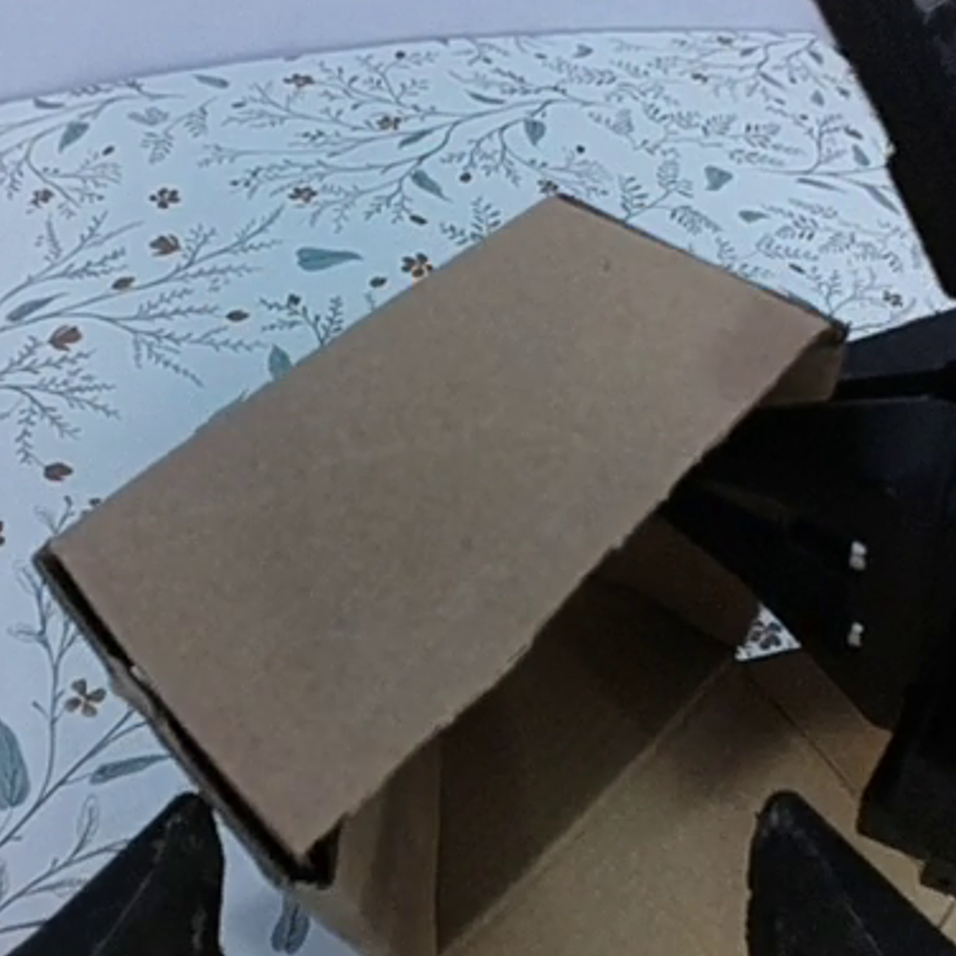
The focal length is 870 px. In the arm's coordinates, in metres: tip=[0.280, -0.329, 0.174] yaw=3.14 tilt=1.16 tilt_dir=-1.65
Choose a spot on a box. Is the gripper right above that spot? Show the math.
Box: pixel (400, 608)
Going straight down, the gripper lands at: (417, 930)
Offset right in the image ≈ -0.013 m
Offset up in the image ≈ 0.026 m
Image right, in the arm's axes = (cos(yaw), sin(yaw)) = (cos(3.14), sin(3.14)) = (-1.000, 0.002)
Image up, in the arm's axes = (-sin(yaw), cos(yaw)) = (-0.002, -1.000)
Move = offset right × image right + offset up × image up = -0.013 × (-1.000, 0.002) + 0.026 × (-0.002, -1.000) = (0.013, -0.026) m
Goal = tip + move = (0.280, -0.329) + (0.013, -0.026) = (0.293, -0.355) m
Distance to move = √(0.013² + (-0.026)²) = 0.029 m
Lined up (within 0.02 m)? 0.029 ≥ 0.02, so no
